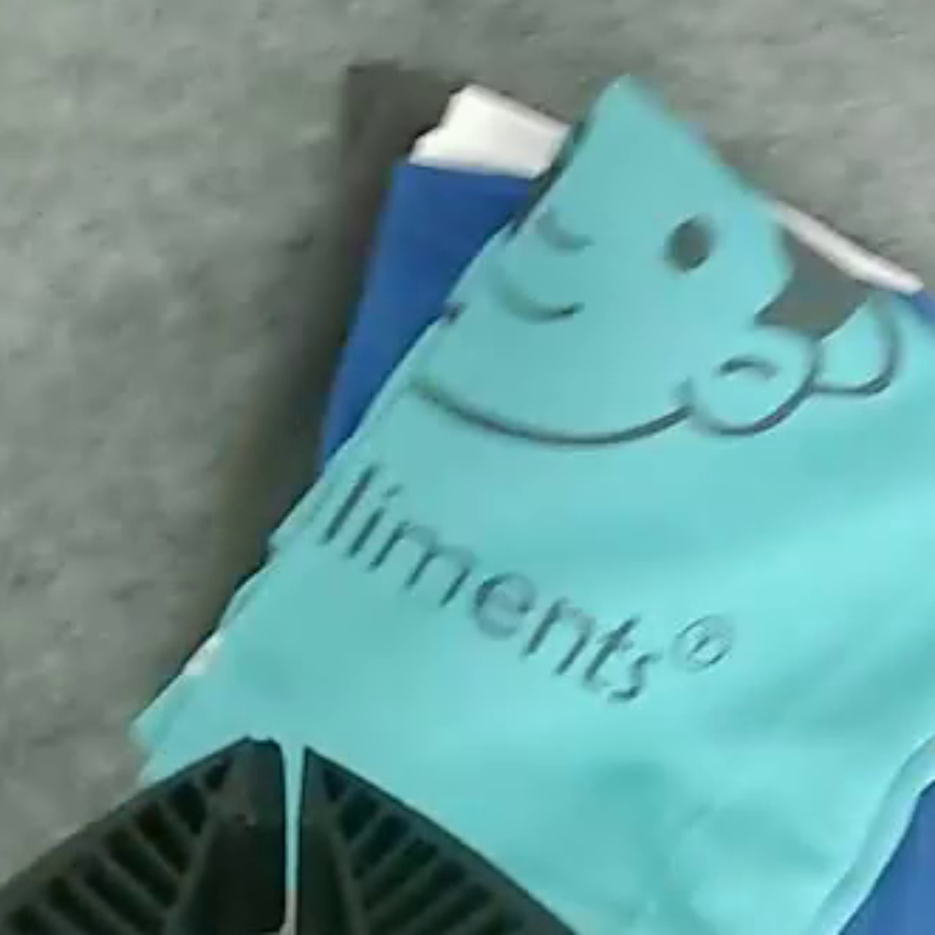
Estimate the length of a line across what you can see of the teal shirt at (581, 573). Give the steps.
True span ≈ 13.3 cm
Opposite edges: (374, 412), (901, 824)
Span in pixels = √((901 - 374)² + (824 - 412)²) = 669 px
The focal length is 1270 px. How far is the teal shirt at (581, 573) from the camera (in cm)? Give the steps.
Distance = focal length · true span / span in pixels = 1270 · 13.3 / 669 = 25.2 cm
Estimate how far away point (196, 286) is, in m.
0.29
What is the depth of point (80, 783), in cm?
29.1
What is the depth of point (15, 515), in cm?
28.7
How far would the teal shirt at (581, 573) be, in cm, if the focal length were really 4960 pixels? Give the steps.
Distance = focal length · true span / span in pixels = 4960 · 13.3 / 669 = 98.6 cm
